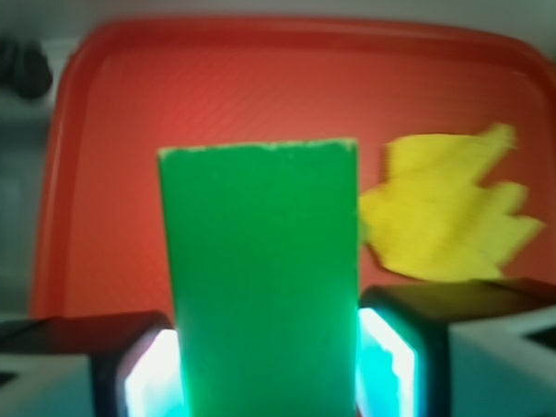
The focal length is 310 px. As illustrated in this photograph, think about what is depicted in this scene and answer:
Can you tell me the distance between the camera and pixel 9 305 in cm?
21.4

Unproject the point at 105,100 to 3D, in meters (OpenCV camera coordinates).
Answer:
(-0.132, -0.083, 0.223)

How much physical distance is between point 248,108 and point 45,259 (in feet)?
0.595

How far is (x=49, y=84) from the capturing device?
0.748ft

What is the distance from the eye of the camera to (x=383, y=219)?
20.6cm

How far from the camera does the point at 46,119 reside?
0.750 feet

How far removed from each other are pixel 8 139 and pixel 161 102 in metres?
0.138

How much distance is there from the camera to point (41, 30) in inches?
8.81

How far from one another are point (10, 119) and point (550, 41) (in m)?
0.450

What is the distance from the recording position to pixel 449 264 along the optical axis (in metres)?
0.204

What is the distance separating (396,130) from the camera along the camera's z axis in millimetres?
222

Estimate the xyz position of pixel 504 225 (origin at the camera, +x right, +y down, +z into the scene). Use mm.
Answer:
(160, 12, 209)

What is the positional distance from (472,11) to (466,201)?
0.471 feet

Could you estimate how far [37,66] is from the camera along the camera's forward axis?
21.7 cm

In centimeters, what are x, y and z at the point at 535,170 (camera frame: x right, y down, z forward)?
(19.6, -2.9, 22.1)

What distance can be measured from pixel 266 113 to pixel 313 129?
36 mm

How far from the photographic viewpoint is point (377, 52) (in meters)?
0.228

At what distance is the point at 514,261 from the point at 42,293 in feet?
1.107
